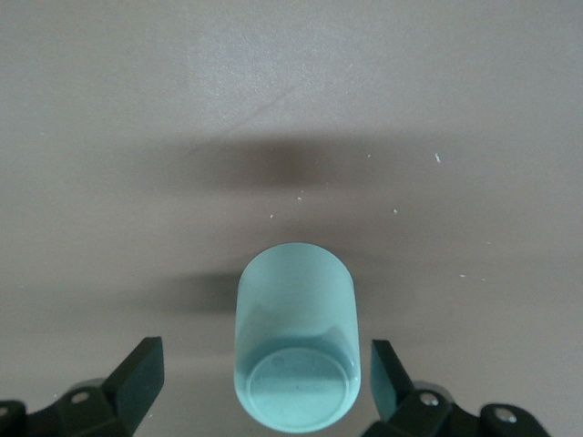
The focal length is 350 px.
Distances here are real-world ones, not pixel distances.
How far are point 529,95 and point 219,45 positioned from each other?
0.574 feet

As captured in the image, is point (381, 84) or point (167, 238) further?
point (167, 238)

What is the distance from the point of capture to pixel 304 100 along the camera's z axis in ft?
0.648

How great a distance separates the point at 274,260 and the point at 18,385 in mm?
214

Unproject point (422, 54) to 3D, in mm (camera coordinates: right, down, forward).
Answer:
(70, -91, 191)

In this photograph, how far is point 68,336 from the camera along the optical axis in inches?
9.50

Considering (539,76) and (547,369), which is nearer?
(539,76)

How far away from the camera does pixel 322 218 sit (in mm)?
218

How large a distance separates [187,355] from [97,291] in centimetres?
7.5

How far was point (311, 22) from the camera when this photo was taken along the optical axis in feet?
0.610

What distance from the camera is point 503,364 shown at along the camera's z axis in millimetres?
252

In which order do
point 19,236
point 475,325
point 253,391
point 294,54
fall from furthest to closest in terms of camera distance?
point 475,325
point 19,236
point 294,54
point 253,391

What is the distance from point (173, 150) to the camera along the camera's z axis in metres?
0.205

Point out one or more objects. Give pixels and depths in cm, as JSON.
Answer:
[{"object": "mint cup", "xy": [296, 338], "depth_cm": 14.9}]

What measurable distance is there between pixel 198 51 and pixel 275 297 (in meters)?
0.138

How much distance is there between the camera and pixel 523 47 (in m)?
0.190

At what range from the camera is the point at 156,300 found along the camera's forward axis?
23.4cm

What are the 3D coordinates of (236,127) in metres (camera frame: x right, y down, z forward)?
(-0.033, -0.053, 0.202)
